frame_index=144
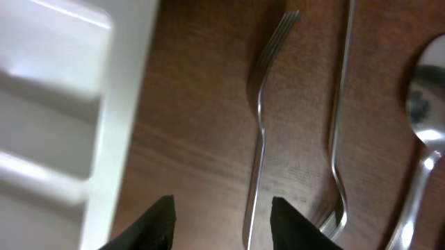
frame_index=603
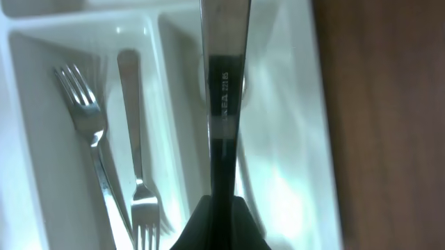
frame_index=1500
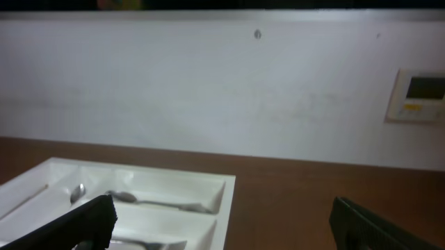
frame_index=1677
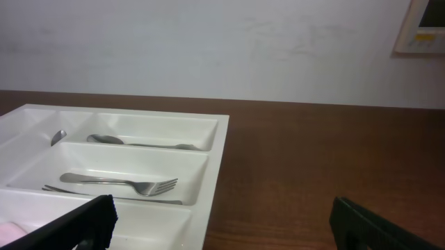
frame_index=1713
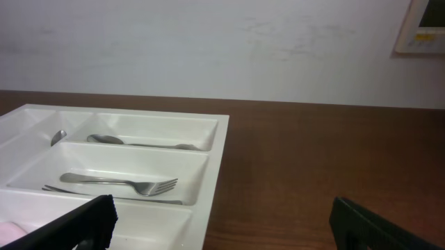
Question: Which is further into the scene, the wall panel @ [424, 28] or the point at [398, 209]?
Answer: The wall panel @ [424, 28].

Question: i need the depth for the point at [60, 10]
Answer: 56.1 cm.

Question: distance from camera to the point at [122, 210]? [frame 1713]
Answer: 24.7 cm.

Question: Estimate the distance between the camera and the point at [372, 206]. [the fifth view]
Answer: 30.7 cm.

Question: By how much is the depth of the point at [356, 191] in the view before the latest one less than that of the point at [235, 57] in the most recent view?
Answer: 24.2 cm.

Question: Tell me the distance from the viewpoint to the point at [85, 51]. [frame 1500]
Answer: 62.8 cm.

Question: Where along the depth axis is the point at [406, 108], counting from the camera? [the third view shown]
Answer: 55.5 cm.

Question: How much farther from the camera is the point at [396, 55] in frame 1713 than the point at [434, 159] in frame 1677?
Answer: 13.1 cm.

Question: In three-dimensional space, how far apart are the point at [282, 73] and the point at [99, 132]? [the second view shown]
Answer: 17.0 cm.

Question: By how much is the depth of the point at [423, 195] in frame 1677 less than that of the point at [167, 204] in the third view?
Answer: 12.1 cm.

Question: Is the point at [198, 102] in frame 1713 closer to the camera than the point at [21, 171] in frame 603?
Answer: No.

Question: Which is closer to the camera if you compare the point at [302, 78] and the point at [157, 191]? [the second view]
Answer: The point at [302, 78].

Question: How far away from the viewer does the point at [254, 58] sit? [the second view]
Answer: 21.8 cm.

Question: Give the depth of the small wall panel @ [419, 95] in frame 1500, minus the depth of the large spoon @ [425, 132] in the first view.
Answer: 39.3 cm.

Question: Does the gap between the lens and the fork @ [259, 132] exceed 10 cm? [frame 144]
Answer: Yes.

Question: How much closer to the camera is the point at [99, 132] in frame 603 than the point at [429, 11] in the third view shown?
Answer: 29.3 cm.

